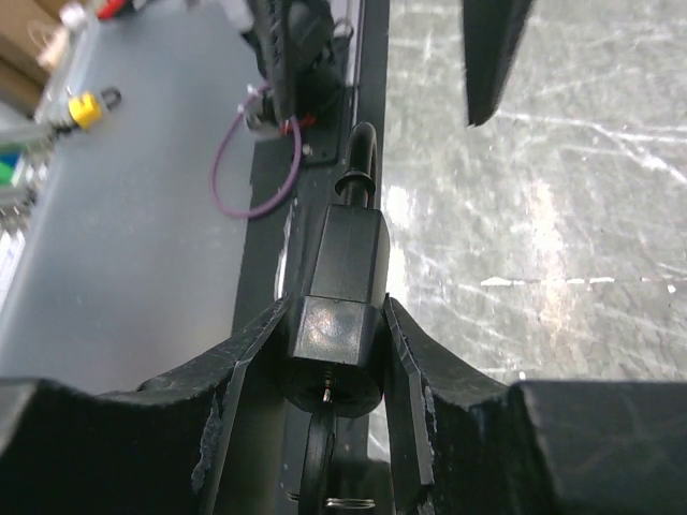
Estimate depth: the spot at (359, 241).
0.114 m
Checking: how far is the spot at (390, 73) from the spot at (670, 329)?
0.400 m
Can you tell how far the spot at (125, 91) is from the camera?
0.672 m
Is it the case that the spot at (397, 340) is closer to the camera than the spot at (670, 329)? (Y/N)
Y
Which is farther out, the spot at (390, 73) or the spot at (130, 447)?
The spot at (390, 73)
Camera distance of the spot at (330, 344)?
0.099 m
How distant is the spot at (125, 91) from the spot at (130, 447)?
0.765 m
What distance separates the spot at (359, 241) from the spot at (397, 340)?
0.029 m
